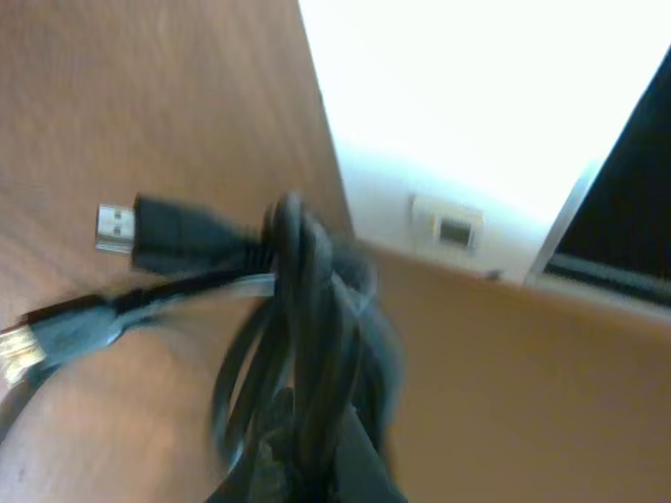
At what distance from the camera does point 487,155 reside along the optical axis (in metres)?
0.653

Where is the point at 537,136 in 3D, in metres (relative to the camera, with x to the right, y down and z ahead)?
(0.256, -0.147, 0.584)

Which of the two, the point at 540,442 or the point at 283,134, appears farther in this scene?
the point at 540,442

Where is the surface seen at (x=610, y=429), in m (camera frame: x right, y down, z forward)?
(0.487, 0.317, 0.816)

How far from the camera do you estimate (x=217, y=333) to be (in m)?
0.589

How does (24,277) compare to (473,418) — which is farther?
(473,418)

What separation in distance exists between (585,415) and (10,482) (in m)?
0.869

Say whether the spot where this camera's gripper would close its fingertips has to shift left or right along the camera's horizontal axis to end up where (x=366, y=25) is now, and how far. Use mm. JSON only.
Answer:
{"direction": "right", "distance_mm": 41}

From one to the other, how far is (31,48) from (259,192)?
0.328m

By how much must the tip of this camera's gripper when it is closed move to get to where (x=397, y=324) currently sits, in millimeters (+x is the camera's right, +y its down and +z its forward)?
(135, 122, 873)

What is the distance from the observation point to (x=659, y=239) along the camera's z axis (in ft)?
2.458

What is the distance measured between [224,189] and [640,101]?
1.637 ft

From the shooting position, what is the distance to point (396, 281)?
1.013 m

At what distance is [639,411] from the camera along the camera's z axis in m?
0.821

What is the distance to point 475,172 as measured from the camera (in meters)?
0.693

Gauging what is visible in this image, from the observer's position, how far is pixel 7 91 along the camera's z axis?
0.887 feet

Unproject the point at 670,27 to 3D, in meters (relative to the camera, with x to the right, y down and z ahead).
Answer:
(0.302, -0.202, 0.417)

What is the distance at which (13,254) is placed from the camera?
0.303 meters

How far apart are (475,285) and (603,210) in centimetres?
30.9

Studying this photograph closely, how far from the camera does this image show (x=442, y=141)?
663mm

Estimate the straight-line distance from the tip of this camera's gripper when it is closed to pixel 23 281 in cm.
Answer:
31.1

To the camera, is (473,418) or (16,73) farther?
(473,418)

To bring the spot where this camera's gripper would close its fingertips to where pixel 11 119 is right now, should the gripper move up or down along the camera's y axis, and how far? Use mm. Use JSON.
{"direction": "up", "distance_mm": 117}

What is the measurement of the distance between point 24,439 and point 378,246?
80.0cm

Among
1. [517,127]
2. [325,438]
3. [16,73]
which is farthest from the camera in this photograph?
[517,127]

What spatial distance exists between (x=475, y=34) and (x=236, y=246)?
46.9 cm

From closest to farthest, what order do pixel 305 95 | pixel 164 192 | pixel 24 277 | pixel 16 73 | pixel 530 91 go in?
pixel 16 73
pixel 24 277
pixel 164 192
pixel 530 91
pixel 305 95
